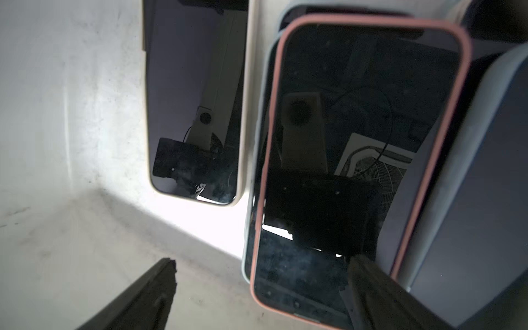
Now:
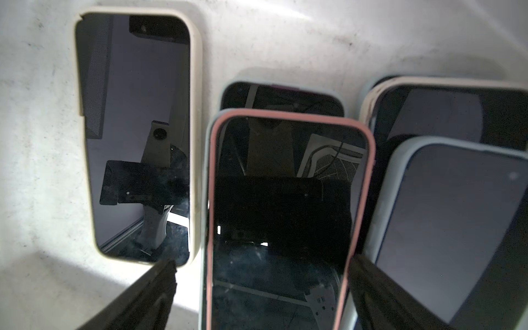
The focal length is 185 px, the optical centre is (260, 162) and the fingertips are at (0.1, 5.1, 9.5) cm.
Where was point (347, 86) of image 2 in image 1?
[422, 8]
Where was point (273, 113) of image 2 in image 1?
[345, 17]
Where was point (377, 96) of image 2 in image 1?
[471, 1]
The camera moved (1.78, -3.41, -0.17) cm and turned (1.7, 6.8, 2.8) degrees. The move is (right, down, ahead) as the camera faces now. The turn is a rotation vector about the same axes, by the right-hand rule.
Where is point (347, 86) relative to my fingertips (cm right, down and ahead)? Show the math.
Same point in image 1: (422, 8)
Lens distortion: small
Without the rotation = (422, 8) rotated by (-1.7, -6.8, -2.8) degrees = (377, 23)
Disparity in y = 23 - 86 = -63 px
Pixels from centre = 23 - 162 = -139 px
Depth = (focal length · move down - pixels from centre · move ahead) / disparity = (185 · (-3.41) - (-139) · (-0.17)) / (-63) = (-630.85 - 23.63) / (-63) = -654.48 / (-63) = 10.4 cm
Right of the camera ≈ 4.9 cm
Down from the camera ≈ -4.0 cm
From the fingertips = (right, down, depth) - fingertips = (4.9, -4.0, 10.4) - (0.1, 5.1, 9.5) = (4.8, -9.1, 0.9) cm
Between the fingers? no
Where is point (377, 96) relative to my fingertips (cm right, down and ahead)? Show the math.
Same point in image 1: (471, 1)
Lens distortion: small
Without the rotation = (471, 1) rotated by (-1.7, -6.8, -2.8) degrees = (416, 19)
Disparity in y = 19 - 96 = -77 px
Pixels from centre = 19 - 162 = -143 px
Depth = (focal length · move down - pixels from centre · move ahead) / disparity = (185 · (-3.41) - (-143) · (-0.17)) / (-77) = (-630.85 - 24.31) / (-77) = -655.16 / (-77) = 8.5 cm
Right of the camera ≈ 5.4 cm
Down from the camera ≈ -2.8 cm
From the fingertips = (right, down, depth) - fingertips = (5.4, -2.8, 8.5) - (0.1, 5.1, 9.5) = (5.3, -7.9, -1.0) cm
Between the fingers? no
